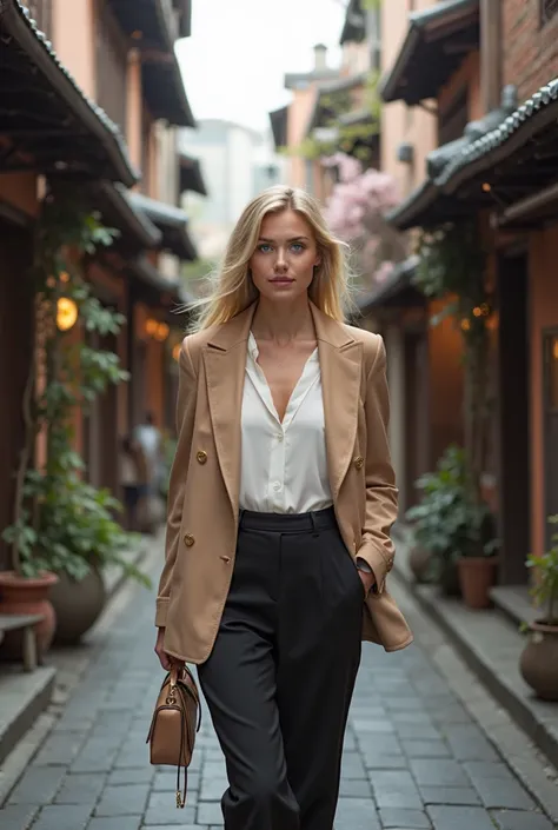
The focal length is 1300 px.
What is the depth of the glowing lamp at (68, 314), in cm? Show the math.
Edge pixels: (64, 296), (64, 332)
Physical span ~ 25.1 cm
Apparent span = 332 - 296 = 36 px
Depth = focal length * physical span / apparent span = 1300 * 25.1 / 36 = 906.4 cm
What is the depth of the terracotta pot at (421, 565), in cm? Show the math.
Edge pixels: (419, 544), (419, 582)
Physical span ~ 34.1 cm
Apparent span = 582 - 544 = 38 px
Depth = focal length * physical span / apparent span = 1300 * 34.1 / 38 = 1166.6 cm
